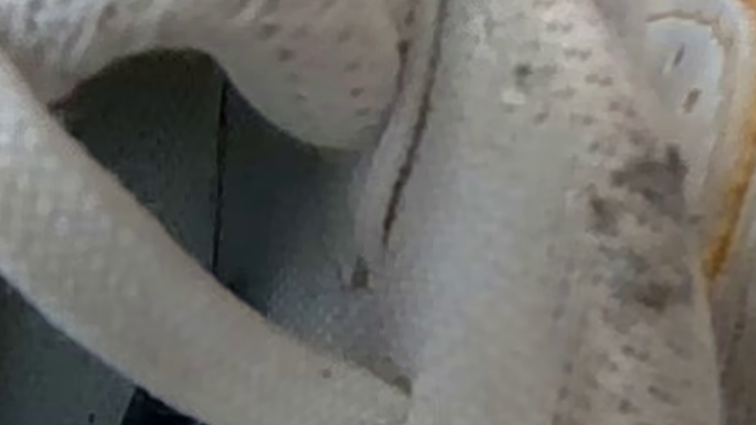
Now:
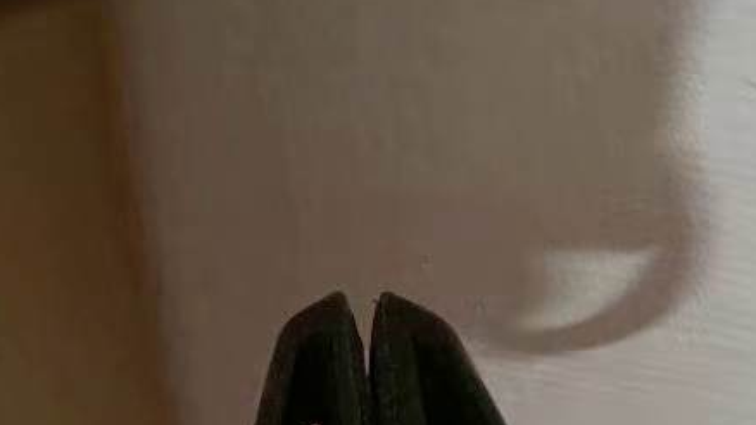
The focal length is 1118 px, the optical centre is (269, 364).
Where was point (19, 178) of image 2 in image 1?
out of view
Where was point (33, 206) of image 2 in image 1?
out of view
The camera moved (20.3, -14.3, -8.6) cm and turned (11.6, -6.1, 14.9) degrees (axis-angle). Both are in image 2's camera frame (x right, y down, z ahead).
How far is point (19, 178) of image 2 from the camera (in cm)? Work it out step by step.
Same point in image 1: out of view, so can't triangulate
Estimated depth ≈ 18.8 cm
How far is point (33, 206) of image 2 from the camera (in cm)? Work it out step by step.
Same point in image 1: out of view, so can't triangulate
Estimated depth ≈ 19.3 cm
